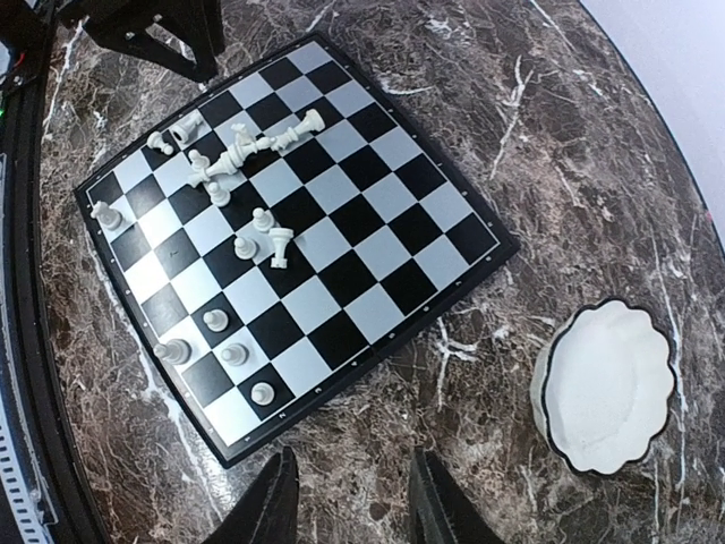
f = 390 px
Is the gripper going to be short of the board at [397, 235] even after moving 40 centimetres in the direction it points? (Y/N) N.
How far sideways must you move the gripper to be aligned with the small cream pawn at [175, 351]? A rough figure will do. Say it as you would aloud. Thirteen centimetres left.
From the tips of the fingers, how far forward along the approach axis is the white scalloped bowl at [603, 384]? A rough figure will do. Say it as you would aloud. Fifteen centimetres.
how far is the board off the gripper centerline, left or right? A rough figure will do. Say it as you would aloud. Three centimetres right.
